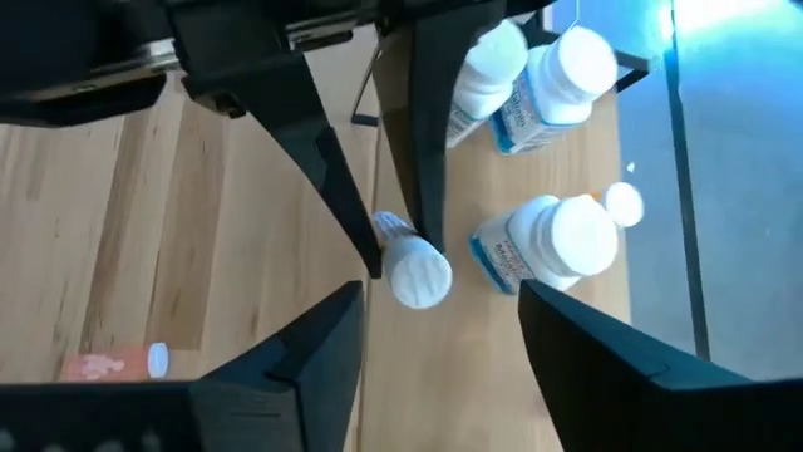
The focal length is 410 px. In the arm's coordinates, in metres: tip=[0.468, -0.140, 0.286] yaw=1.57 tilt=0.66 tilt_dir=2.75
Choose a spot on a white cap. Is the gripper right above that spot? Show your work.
White cap: at (417, 265)
Spot straight below the gripper: (330, 318)
Gap right in the image ≈ -0.011 m, after correcting for the viewing angle (in raw pixels, the point is right of the landing spot)
Gap up in the image ≈ 0.007 m
Image right, in the arm's axes = (cos(yaw), sin(yaw)) = (cos(1.57), sin(1.57)) = (0.001, 1.000)
Image up, in the arm's axes = (-sin(yaw), cos(yaw)) = (-1.000, 0.001)
Move = gap right × image right + gap up × image up = -0.011 × (0.001, 1.000) + 0.007 × (-1.000, 0.001) = (-0.007, -0.011) m
New position = tip + move = (0.468, -0.140) + (-0.007, -0.011) = (0.461, -0.151) m
Distance to move = √((-0.007)² + (-0.011)²) = 0.013 m
Lined up (within 0.02 m)? 0.013 < 0.02, so yes
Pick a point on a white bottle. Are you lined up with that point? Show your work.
White bottle: at (567, 77)
Spot straight below the gripper: (330, 318)
Gap right in the image ≈ 0.096 m
Gap up in the image ≈ 0.125 m
Image right, in the arm's axes = (cos(yaw), sin(yaw)) = (cos(1.57), sin(1.57)) = (0.001, 1.000)
Image up, in the arm's axes = (-sin(yaw), cos(yaw)) = (-1.000, 0.001)
Move = gap right × image right + gap up × image up = 0.096 × (0.001, 1.000) + 0.125 × (-1.000, 0.001) = (-0.125, 0.096) m
New position = tip + move = (0.468, -0.140) + (-0.125, 0.096) = (0.343, -0.044) m
Distance to move = √((-0.125)² + 0.096²) = 0.158 m
Lined up (within 0.02 m)? 0.158 ≥ 0.02, so no
